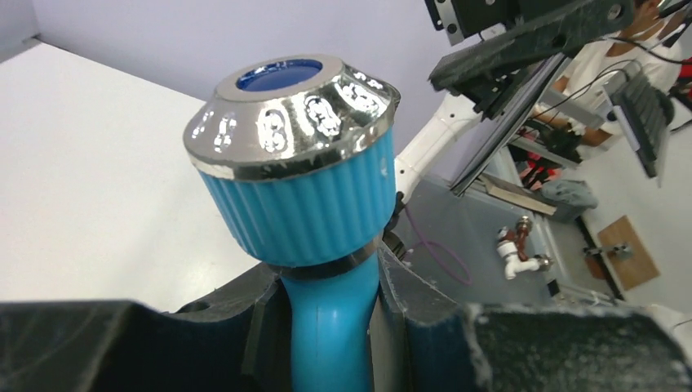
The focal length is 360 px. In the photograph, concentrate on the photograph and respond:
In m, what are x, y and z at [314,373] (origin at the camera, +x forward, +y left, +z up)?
(0.093, 0.010, -0.046)

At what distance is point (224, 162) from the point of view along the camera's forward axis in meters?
0.065

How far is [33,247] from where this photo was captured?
1.539 ft

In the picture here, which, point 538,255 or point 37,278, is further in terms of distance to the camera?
point 538,255

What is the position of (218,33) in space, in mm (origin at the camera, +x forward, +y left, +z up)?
(731, 276, 347)

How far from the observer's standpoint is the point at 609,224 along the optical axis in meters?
2.384

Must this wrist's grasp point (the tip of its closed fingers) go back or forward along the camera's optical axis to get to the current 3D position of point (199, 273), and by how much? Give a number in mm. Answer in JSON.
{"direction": "forward", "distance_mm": 378}

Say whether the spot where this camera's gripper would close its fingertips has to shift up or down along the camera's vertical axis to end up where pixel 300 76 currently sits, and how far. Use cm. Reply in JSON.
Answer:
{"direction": "up", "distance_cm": 4.4}

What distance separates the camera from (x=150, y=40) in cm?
75.3

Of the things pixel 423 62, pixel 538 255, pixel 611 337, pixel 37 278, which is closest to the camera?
pixel 611 337

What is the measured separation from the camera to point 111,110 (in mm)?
677

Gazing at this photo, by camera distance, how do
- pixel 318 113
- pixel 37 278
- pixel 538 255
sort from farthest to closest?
pixel 538 255 > pixel 37 278 > pixel 318 113

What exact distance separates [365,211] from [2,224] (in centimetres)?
61.9

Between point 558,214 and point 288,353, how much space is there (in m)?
2.881

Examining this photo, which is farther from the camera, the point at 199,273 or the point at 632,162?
the point at 632,162

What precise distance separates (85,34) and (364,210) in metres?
0.959

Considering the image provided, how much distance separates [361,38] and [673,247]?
227.6cm

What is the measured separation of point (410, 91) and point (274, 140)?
767 mm

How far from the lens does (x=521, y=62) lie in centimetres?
20.3

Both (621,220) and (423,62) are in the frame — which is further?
(621,220)

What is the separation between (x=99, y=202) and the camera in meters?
0.545

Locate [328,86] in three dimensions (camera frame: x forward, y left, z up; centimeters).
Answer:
(7.0, 0.4, 2.2)

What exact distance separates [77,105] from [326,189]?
2.605ft

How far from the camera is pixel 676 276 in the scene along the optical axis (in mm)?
1933

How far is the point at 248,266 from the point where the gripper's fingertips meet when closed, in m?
0.454

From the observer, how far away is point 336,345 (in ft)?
0.304

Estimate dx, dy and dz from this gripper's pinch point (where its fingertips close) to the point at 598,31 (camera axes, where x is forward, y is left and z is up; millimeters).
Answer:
(44, -142, 110)
